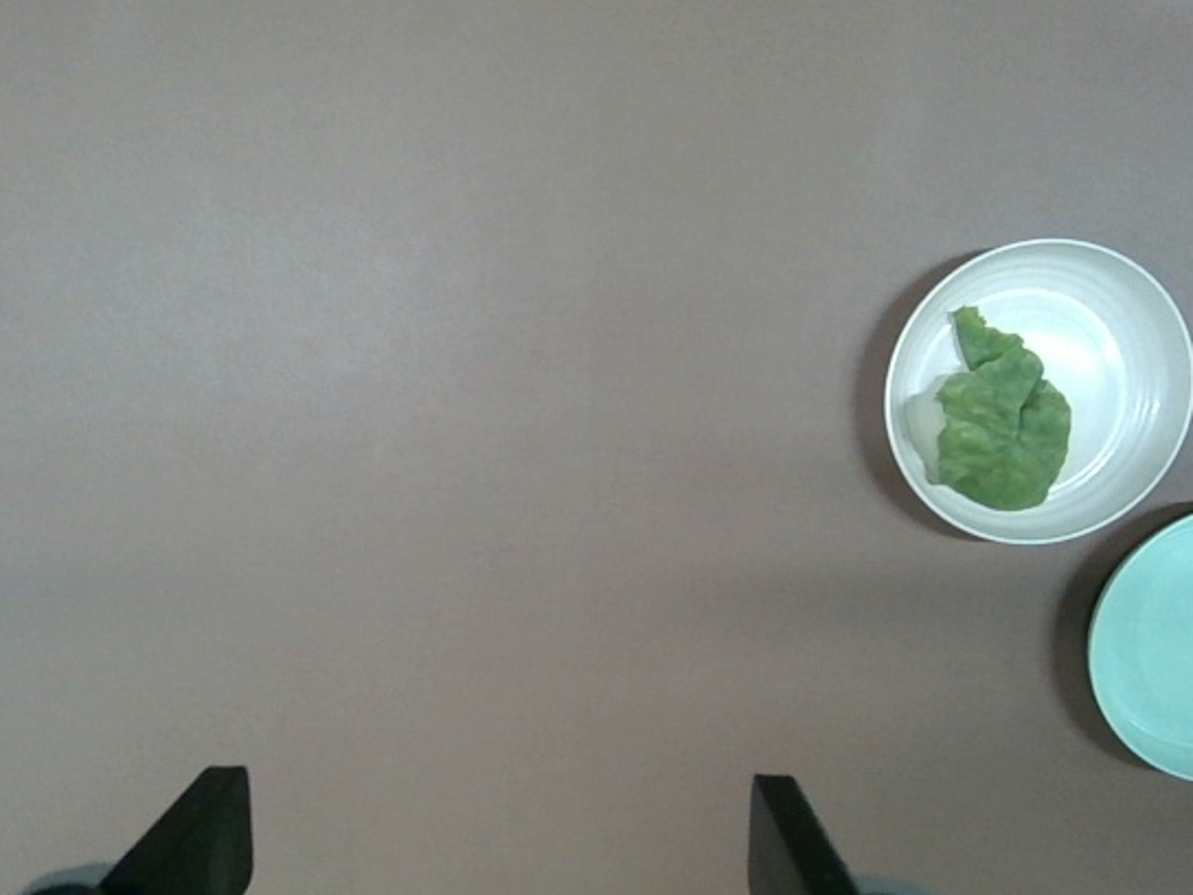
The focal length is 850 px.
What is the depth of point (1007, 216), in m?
0.56
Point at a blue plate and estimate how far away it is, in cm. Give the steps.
Position in the image: (1169, 632)
Opposite edges: (1169, 527), (1169, 773)
Size in pixels = 773 − 527 = 246 px
Physical size ≈ 17.2 cm
Distance = focal length × physical size ÷ size in pixels = 850 × 17.2 ÷ 246 = 59.4 cm
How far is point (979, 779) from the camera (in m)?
0.61
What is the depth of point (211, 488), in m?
0.60
